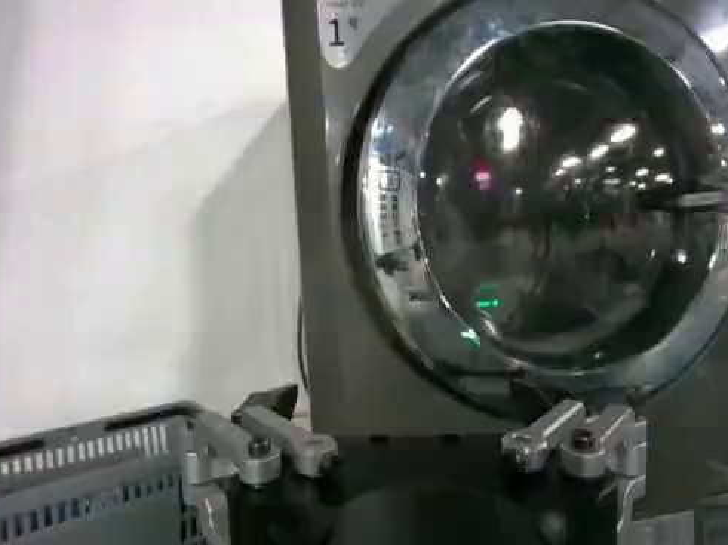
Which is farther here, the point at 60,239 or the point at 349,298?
the point at 60,239

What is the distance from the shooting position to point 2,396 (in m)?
1.182

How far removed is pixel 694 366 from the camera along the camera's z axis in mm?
676

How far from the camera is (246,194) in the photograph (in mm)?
1231

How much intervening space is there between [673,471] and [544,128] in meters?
0.518

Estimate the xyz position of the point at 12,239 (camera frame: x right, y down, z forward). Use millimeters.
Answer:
(-820, -78, 1176)

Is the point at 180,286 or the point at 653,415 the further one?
the point at 180,286

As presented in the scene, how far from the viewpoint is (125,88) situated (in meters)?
1.201

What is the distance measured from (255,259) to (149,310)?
0.281 metres

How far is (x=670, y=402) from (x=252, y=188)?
989 millimetres

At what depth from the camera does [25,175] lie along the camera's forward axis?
117.6 centimetres

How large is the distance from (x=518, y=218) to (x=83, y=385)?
1.085m

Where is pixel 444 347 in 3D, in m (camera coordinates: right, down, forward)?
(0.096, 0.089, 0.581)

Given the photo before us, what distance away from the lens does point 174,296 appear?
3.970 ft

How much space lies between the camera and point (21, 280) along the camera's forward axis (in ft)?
3.867

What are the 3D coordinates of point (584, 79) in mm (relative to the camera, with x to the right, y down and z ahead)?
(293, -256, 634)

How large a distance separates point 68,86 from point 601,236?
1.213 meters

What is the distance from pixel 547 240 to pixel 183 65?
100.3 centimetres

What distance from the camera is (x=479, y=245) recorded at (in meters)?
0.649

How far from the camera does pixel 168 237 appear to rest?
120.9cm
